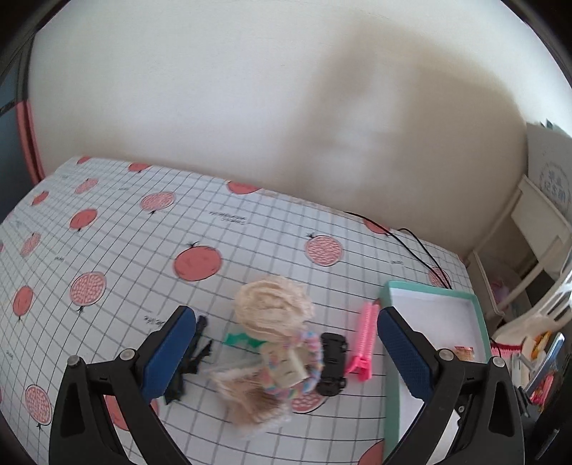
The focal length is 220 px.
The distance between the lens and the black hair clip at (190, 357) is 0.192 m.
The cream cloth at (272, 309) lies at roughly 0.206 m from the camera.
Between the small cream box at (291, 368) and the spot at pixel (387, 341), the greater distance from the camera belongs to the small cream box at (291, 368).
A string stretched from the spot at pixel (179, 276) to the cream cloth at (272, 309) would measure 0.144 m.
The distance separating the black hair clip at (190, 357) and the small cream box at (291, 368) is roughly 0.107 m.
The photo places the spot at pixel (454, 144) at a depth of 0.323 m.
